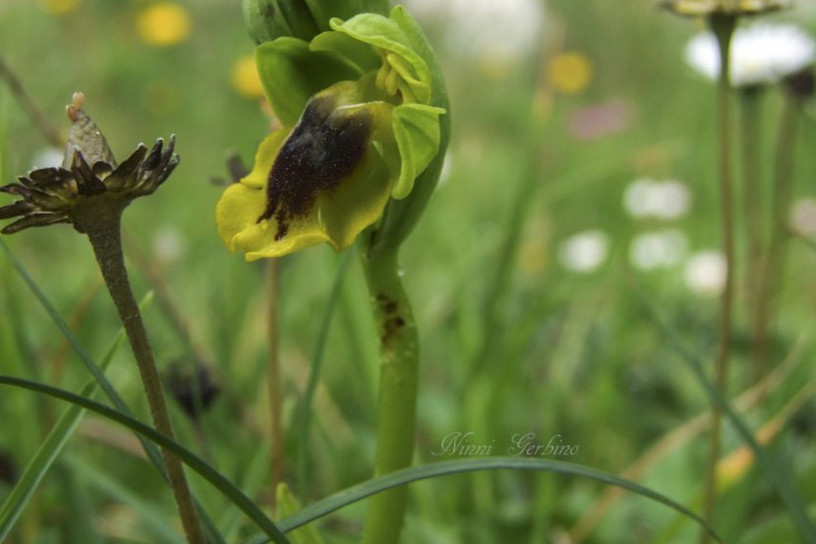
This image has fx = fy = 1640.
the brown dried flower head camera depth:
105 mm.
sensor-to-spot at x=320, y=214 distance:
111 mm.
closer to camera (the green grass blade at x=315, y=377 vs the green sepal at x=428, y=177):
The green sepal.
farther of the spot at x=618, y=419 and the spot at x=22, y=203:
The spot at x=618, y=419.
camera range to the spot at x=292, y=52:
114 mm.
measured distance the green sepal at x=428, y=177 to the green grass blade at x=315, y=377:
30 mm.
